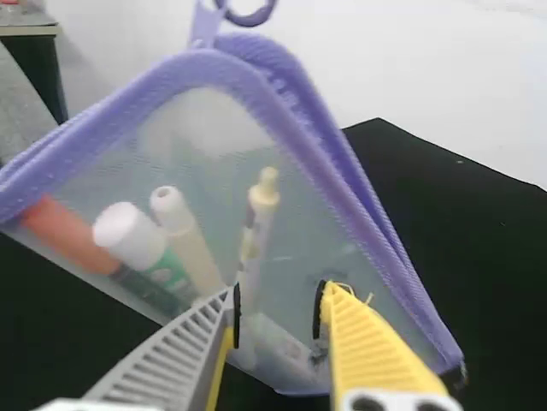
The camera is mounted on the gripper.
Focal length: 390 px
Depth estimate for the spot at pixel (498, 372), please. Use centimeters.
29.3 centimeters

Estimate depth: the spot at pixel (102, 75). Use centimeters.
164.0 centimeters

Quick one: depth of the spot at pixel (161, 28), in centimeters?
144.6 centimeters

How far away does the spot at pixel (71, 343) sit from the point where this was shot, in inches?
11.1 inches

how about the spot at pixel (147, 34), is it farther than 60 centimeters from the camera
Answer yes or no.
yes

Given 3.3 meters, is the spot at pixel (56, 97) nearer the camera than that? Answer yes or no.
yes

